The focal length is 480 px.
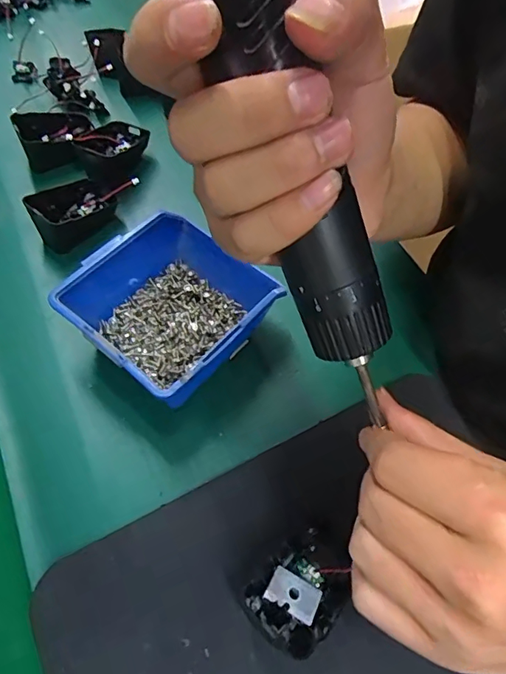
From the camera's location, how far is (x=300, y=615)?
25.6 centimetres

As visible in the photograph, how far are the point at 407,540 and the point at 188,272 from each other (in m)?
0.264

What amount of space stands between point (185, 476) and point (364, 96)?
0.793 feet

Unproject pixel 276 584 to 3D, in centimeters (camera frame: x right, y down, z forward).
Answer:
(1.3, 13.6, 26.5)

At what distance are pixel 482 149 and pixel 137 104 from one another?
1.273ft

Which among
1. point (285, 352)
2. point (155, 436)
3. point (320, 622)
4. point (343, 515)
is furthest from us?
point (285, 352)

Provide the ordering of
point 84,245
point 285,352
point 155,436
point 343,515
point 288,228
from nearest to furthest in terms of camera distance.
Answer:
1. point 288,228
2. point 343,515
3. point 155,436
4. point 285,352
5. point 84,245

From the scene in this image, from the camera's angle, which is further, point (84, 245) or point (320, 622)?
point (84, 245)

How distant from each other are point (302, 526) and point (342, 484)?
0.037 m

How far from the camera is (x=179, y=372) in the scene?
1.116 feet

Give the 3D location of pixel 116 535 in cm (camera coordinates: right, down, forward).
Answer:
(-8.3, 12.1, 29.3)

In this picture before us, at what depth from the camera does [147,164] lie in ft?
1.525

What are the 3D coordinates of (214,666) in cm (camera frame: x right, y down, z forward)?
(-2.1, 17.9, 26.3)

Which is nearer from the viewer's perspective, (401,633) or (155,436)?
(401,633)

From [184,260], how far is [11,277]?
141 mm

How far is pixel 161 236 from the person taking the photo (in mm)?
359

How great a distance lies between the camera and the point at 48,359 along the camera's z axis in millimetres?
357

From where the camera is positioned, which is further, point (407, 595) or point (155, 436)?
point (155, 436)

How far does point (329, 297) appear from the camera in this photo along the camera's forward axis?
0.180 meters

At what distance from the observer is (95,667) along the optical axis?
258 millimetres

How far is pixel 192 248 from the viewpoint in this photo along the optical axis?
1.226 feet

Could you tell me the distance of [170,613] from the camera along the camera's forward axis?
10.77 inches

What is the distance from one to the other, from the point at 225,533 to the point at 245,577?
0.027 metres
